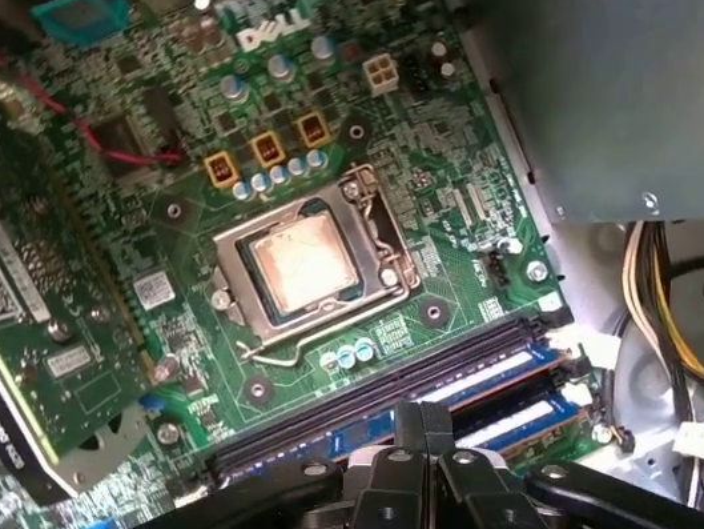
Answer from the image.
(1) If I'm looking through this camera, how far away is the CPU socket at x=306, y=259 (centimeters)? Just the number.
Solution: 19.7
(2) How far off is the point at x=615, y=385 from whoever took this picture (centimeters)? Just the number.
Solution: 21.5
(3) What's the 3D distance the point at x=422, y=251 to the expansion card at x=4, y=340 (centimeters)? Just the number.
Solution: 13.5
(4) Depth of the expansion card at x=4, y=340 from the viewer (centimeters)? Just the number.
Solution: 13.6
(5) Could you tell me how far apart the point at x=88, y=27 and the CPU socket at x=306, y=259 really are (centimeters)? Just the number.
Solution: 11.1
